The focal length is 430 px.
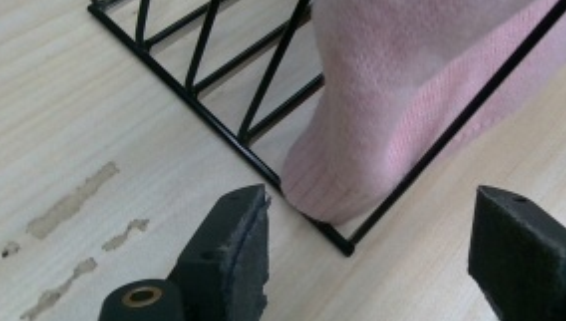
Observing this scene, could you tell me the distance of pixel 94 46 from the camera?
209 mm

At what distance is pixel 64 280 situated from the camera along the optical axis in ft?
0.539

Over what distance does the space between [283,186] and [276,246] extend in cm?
2.4

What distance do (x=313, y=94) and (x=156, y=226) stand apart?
9.1 cm

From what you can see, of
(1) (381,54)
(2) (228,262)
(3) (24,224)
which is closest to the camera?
(2) (228,262)

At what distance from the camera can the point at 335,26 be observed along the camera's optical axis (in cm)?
10.1

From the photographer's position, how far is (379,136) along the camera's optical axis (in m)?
0.118

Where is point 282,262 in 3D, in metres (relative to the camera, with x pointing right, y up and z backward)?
(0.000, -0.041, -0.172)

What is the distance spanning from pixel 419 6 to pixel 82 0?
18.2 centimetres

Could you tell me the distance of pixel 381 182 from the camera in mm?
134

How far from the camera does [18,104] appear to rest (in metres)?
0.193

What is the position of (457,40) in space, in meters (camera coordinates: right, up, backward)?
(0.039, 0.027, -0.095)

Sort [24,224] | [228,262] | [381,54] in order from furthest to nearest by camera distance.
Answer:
[24,224]
[381,54]
[228,262]

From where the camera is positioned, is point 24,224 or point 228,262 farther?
point 24,224

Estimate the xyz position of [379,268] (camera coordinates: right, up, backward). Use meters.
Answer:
(0.040, -0.044, -0.173)

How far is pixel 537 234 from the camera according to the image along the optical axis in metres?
0.073

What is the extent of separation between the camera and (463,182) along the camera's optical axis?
19.2 centimetres

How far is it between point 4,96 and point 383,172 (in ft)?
0.529

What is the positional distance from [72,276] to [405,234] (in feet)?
0.428

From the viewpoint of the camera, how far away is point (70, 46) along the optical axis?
208 millimetres

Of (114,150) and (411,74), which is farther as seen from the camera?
(114,150)

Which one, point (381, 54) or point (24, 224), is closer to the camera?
point (381, 54)

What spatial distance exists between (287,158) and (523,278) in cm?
11.0
